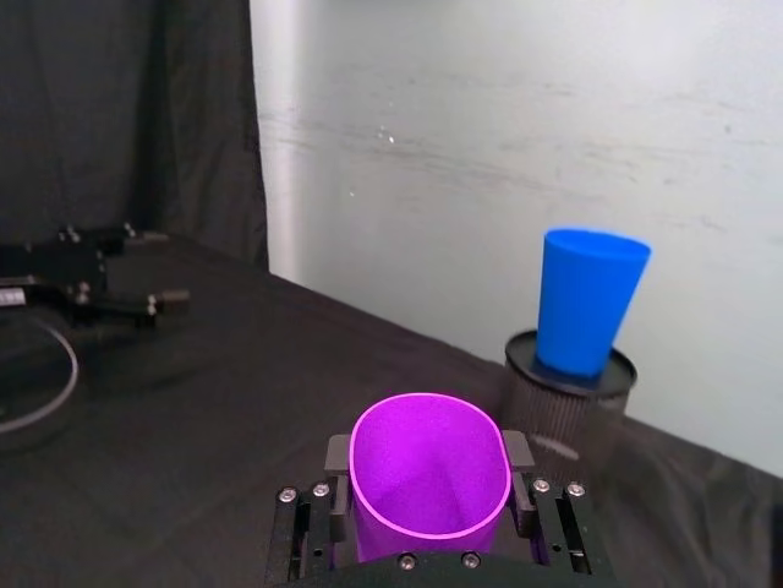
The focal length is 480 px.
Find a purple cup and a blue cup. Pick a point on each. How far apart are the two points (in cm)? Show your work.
Purple cup: pixel (431, 472), depth: about 17.2 cm
Blue cup: pixel (593, 268), depth: about 26.9 cm
Offset in the image plane: about 12.6 cm
Depth offset = 26.9 - 17.2 = 9.7 cm
Distance = sqrt(offset in the image plane^2 + depth offset^2) = sqrt(12.6^2 + 9.7^2) = 15.9 cm
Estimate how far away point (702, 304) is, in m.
0.630
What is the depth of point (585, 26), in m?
0.626
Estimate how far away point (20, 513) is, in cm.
27.9
